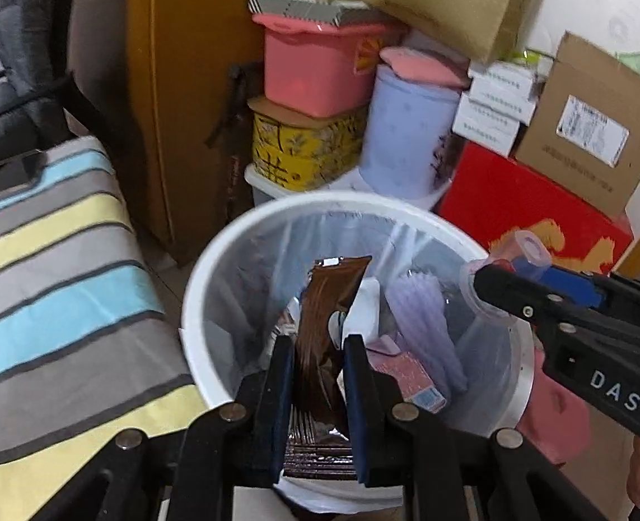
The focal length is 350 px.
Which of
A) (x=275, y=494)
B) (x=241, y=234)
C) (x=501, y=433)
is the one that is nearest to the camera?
(x=501, y=433)

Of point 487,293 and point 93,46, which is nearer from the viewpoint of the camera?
point 487,293

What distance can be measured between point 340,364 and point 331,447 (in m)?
0.029

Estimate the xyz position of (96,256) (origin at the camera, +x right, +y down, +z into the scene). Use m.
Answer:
(-0.163, -0.003, 0.213)

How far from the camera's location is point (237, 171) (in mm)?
791

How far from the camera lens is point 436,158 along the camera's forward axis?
0.648 m

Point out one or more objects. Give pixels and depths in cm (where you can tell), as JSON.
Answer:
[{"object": "striped bed cover", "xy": [13, 291]}, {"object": "white trash bin", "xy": [203, 297], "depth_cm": 20.1}, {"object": "pink tub", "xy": [315, 67], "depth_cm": 56.8}, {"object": "red box", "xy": [528, 202], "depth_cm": 55.1}, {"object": "pale blue container", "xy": [405, 129], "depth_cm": 61.1}, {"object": "cardboard box", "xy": [596, 123], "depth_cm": 39.7}]

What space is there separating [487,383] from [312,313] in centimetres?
16.9

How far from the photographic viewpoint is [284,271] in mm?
311

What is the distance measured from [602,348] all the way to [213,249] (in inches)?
8.84

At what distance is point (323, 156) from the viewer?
0.712 m

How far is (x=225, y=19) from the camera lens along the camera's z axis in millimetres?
523

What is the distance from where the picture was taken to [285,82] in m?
0.628

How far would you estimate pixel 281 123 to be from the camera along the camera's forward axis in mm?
649

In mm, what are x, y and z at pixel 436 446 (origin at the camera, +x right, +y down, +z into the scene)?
(25, 40, 64)

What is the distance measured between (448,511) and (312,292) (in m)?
0.093

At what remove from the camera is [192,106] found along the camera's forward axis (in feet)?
1.976

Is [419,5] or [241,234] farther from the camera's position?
[419,5]
